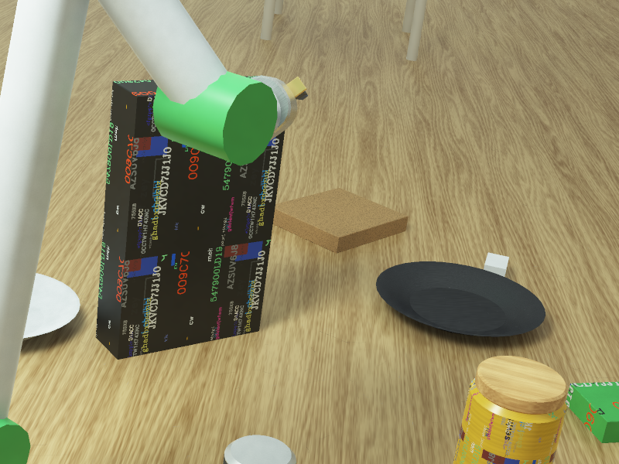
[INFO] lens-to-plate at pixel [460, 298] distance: 1.42 metres
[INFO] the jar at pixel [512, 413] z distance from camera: 0.90 metres
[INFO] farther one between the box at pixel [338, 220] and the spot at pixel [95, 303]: the box at pixel [338, 220]
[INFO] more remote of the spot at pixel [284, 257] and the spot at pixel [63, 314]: the spot at pixel [284, 257]
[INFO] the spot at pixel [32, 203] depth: 0.76 metres
